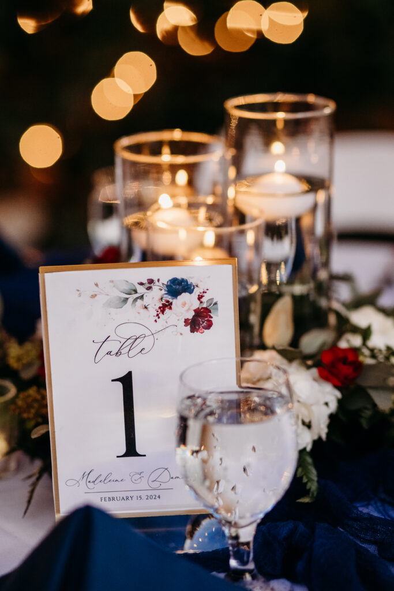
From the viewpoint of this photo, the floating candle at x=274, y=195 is eighty centimetres away.
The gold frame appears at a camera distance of sixty-four centimetres.
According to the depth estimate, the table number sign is sixty-four centimetres from the camera.
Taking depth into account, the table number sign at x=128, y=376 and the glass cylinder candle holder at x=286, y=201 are twenty-five centimetres apart.
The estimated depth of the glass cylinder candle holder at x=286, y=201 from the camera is eighty centimetres.
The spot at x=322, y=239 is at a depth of eighty-four centimetres.
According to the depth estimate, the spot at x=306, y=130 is eighty-three centimetres from the camera.
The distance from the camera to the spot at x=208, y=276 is sixty-five centimetres.
